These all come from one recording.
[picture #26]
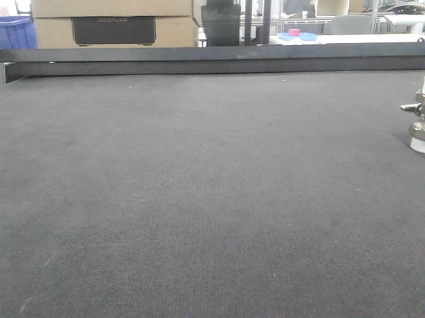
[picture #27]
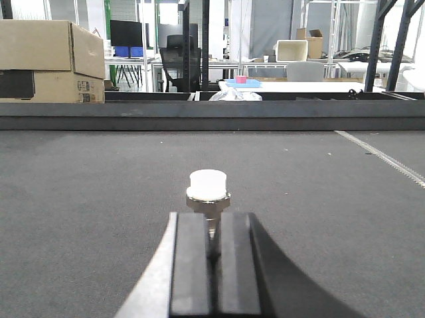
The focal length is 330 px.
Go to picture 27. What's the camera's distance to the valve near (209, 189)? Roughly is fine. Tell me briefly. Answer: It's roughly 0.34 m from the lens.
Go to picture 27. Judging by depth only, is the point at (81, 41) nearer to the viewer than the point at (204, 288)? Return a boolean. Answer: False
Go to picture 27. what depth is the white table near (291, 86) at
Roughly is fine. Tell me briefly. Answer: Close to 2.18 m.
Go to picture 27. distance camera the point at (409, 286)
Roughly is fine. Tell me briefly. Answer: Close to 0.34 m.
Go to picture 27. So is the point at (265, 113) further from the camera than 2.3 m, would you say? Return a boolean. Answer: False
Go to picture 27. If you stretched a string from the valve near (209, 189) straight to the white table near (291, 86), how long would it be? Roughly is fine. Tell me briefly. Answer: Estimated: 1.97 m.
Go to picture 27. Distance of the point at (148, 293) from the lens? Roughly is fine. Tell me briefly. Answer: I'd estimate 0.08 m.
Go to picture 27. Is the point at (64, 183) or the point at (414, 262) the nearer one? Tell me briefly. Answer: The point at (414, 262), I think.
